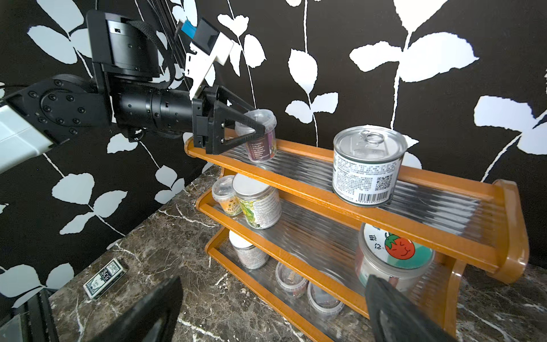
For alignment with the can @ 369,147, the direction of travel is right.
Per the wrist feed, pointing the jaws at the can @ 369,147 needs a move up.
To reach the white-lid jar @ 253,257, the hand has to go left.
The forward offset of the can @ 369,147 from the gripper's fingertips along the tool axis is 14.0cm.
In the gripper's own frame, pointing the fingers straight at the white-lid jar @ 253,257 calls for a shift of 4.3cm left and 27.4cm down.
